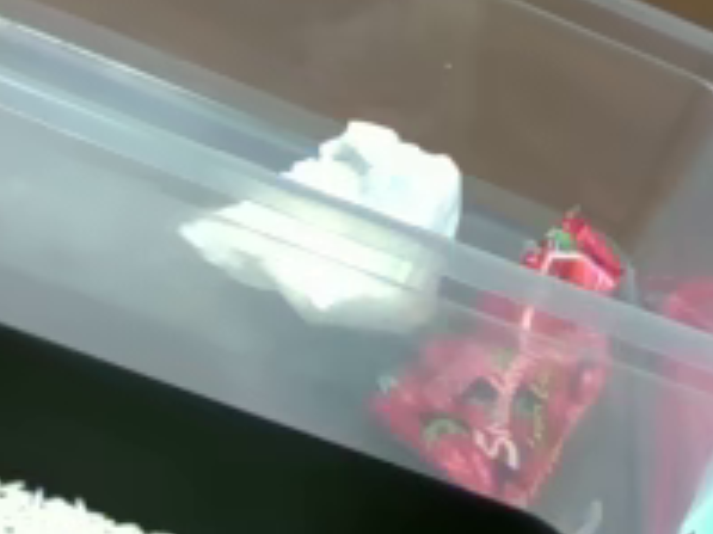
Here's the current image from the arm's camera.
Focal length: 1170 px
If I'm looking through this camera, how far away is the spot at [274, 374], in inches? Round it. Roughly 11 inches.
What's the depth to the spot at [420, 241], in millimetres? Roughly 245 millimetres from the viewpoint.
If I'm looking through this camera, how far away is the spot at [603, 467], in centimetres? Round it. 28 centimetres or so.
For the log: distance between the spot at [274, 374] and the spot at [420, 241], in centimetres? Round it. About 5 centimetres, straight-line.
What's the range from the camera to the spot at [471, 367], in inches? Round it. Its depth is about 10 inches.
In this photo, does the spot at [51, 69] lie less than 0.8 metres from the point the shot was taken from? yes
